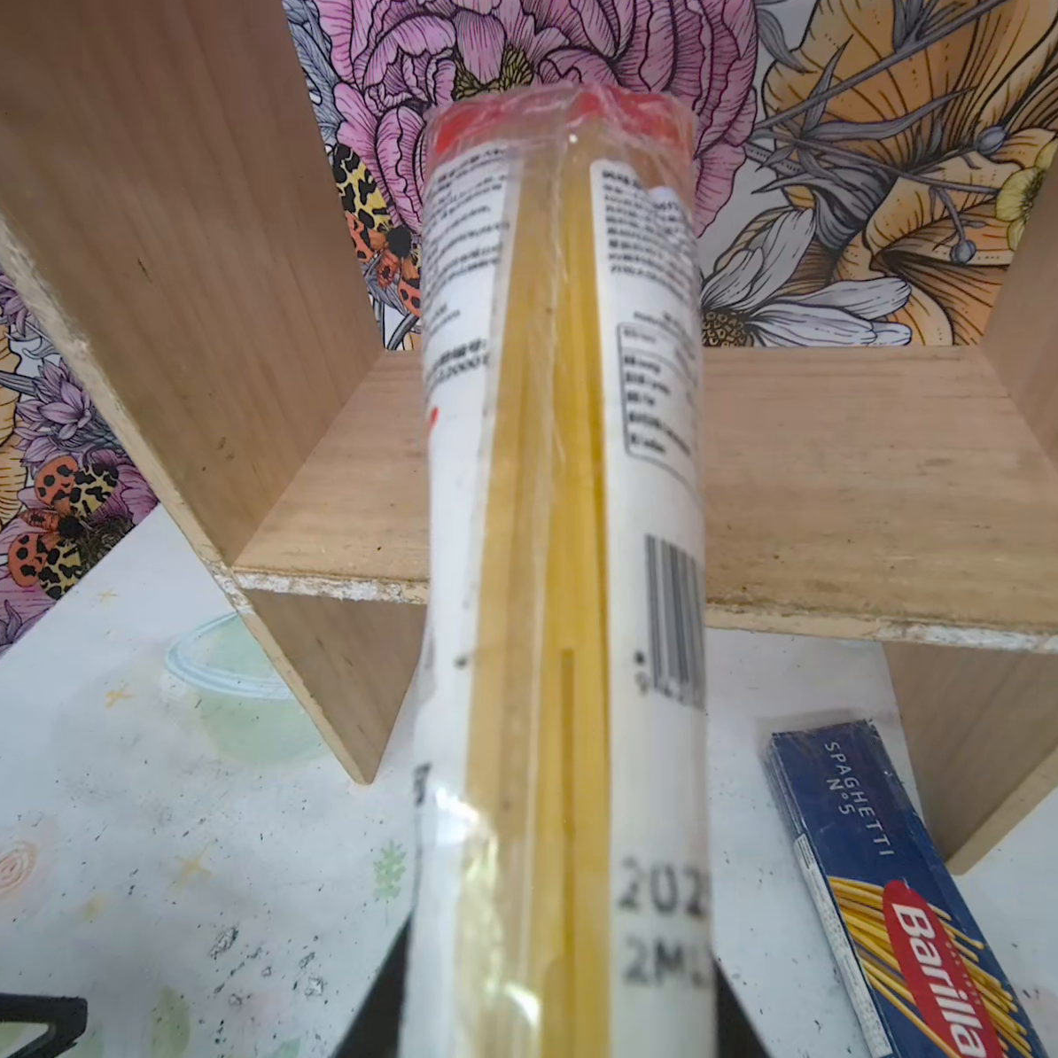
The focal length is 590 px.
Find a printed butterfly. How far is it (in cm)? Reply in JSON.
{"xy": [53, 554], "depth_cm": 65.5}
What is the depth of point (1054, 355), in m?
0.271
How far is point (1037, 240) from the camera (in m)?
0.289
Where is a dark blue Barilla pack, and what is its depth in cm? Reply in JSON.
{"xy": [933, 997], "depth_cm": 28.5}
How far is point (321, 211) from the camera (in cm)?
33.6
